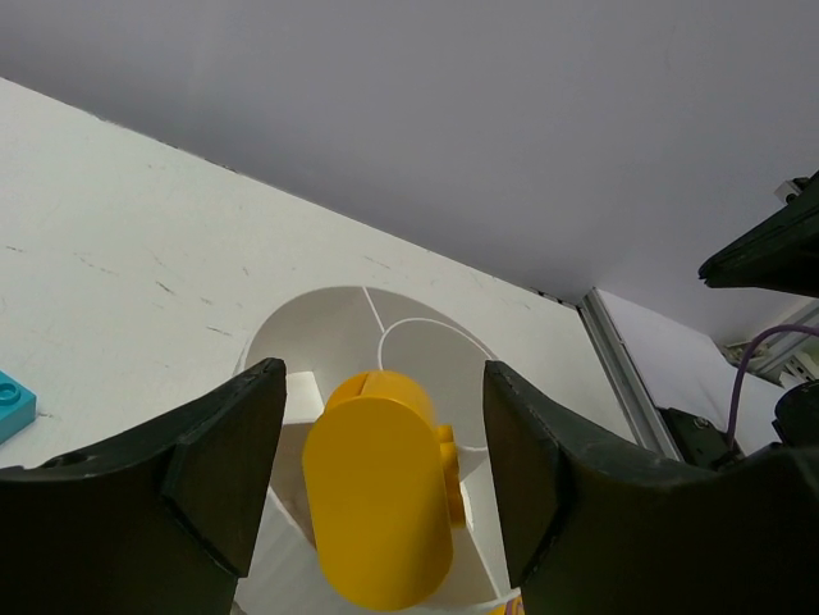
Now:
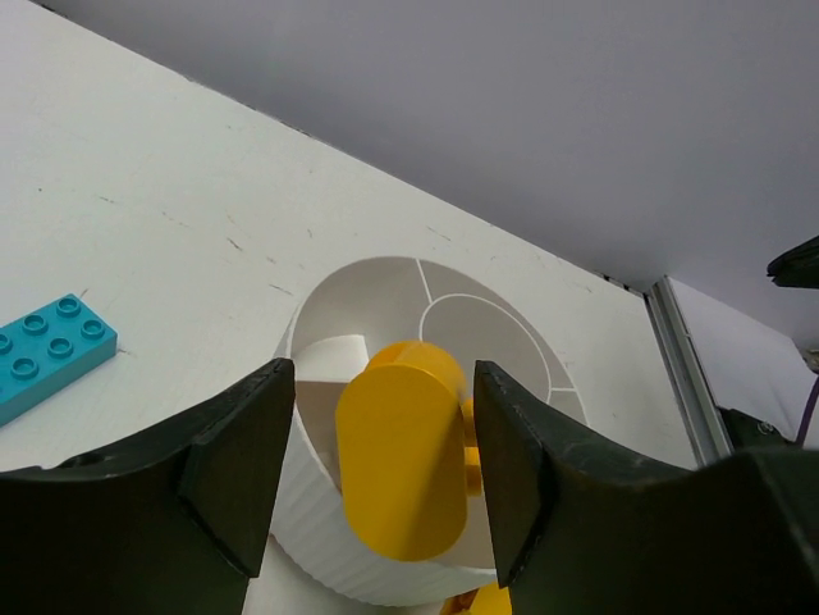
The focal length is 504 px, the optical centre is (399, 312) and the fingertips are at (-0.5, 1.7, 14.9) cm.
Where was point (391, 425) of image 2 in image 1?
[363, 465]
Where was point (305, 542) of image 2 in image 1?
[274, 605]
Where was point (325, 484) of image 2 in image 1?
[294, 538]
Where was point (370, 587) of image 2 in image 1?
out of view
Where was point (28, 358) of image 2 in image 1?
out of view
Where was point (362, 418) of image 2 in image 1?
[331, 461]
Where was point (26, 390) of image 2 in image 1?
out of view
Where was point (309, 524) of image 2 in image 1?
[277, 585]
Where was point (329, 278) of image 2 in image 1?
[275, 314]
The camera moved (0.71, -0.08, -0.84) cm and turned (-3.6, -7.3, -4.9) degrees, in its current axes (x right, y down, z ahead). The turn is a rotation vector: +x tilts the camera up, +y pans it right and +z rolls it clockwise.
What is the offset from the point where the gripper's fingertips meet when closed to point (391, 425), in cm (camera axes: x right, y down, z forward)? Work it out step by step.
Match in image 1: (363, 465)
Lens distortion: small
Without the rotation = (363, 465) rotated by (3.6, 7.3, 4.9) degrees = (416, 430)
Shift in x = 416 - 391 = 25 px
Pixels from centre = 416 - 399 = 17 px
Depth = (focal length * move right - pixels from centre * move ahead) / shift = (504 * 0.71 - 17 * (-0.84)) / 25 = (357.84 - (-14.28)) / 25 = 372.12 / 25 = 14.9 cm
Right of the camera = (x - centre x) * depth / focal length = (391 - 399) * 14.9 / 504 = -0.2 cm
Down from the camera = (y - centre y) * depth / focal length = (425 - 312) * 14.9 / 504 = 3.3 cm
Offset = (right, down, depth) - fingertips = (-0.2, 3.3, 14.9) - (-0.5, 1.7, 14.9) = (0.3, 1.6, 0.0) cm
If I closed now, would that point be between the fingertips? maybe
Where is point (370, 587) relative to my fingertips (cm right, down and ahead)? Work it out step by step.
Match in image 1: out of view, so can't triangulate
Estimated depth: about 20.0 cm
Right of the camera = (x - centre x) * depth / focal length = (370 - 399) * 20.0 / 504 = -1.2 cm
Down from the camera = (y - centre y) * depth / focal length = (587 - 312) * 20.0 / 504 = 10.9 cm
Offset = (right, down, depth) - fingertips = (-1.2, 10.9, 20.0) - (-0.5, 1.7, 14.9) = (-0.7, 9.2, 5.1) cm
If I closed now, would that point be between the fingertips? no
